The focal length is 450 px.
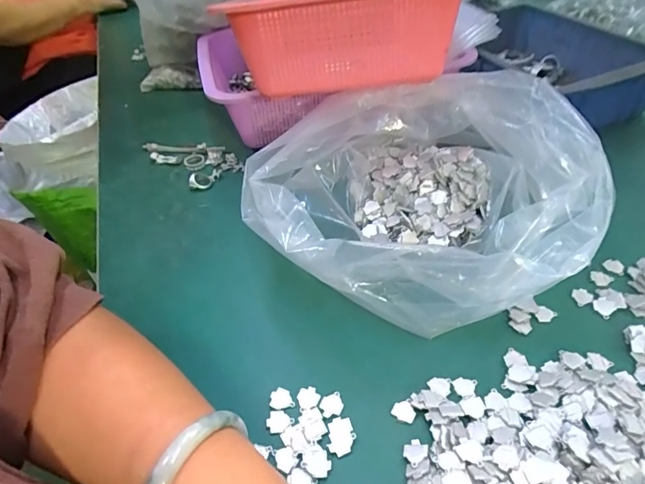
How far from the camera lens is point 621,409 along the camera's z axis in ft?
0.88

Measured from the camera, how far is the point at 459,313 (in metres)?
0.32

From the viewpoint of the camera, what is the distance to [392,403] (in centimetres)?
28.9

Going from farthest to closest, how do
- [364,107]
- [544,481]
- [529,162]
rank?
[364,107] > [529,162] > [544,481]

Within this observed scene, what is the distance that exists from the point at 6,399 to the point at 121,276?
7.23 inches

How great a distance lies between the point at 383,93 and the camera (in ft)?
1.39

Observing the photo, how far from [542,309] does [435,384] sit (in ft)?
0.35

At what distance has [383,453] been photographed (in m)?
0.27

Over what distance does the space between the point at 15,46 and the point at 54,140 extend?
1.098 ft

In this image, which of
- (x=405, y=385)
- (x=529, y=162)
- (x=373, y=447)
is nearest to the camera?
(x=373, y=447)

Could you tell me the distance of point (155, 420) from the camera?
0.717 feet

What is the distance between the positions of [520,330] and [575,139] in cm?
15.1

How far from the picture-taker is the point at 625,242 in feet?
1.25

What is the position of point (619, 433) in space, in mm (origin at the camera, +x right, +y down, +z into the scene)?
(168, 108, 254)

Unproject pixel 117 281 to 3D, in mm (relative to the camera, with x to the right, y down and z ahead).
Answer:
(-179, 34, 392)

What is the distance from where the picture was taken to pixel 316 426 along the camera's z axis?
10.98 inches

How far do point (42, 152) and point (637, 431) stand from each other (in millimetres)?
839

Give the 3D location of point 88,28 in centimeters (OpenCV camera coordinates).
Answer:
(-49.0, -44.7, 94.1)

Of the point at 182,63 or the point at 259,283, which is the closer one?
the point at 259,283

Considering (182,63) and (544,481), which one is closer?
(544,481)

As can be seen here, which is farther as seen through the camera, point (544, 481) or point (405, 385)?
point (405, 385)

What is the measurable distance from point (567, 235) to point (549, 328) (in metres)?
0.07

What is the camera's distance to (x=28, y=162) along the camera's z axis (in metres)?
0.75
